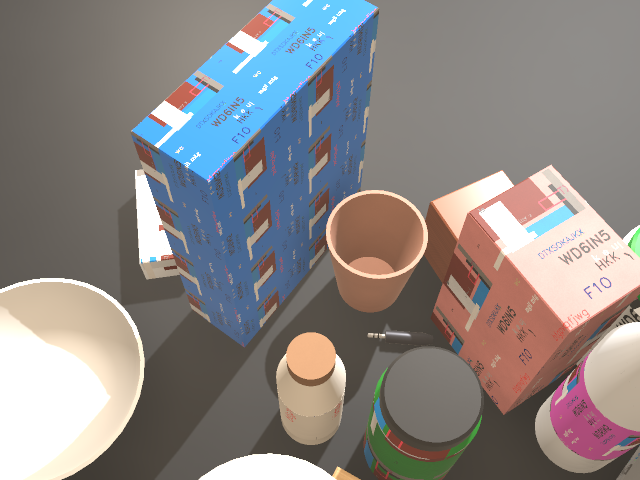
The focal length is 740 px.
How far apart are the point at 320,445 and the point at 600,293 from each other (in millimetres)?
234

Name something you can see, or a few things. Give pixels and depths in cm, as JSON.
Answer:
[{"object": "box", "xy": [261, 155], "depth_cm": 41.6}, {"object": "bottle", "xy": [311, 389], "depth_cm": 45.8}]

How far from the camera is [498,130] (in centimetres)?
69.0

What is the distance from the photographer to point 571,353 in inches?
19.58

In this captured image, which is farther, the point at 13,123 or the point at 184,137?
the point at 13,123

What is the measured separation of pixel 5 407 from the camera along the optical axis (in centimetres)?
55.5

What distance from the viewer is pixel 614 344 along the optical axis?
427mm

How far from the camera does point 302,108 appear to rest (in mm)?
428

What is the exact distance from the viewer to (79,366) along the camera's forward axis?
571 mm

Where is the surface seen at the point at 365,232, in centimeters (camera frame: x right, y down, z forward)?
(3.6, -0.6, 59.3)

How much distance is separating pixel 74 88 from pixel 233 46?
0.34 m

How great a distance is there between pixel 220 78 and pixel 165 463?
288 millimetres

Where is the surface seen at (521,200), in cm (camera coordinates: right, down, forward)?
(12.4, -2.4, 45.8)

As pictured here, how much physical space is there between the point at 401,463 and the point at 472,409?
64mm

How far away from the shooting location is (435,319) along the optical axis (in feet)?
1.93

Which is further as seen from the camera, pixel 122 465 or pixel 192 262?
pixel 122 465

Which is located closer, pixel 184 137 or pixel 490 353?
pixel 184 137

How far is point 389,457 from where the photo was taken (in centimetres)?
46.7
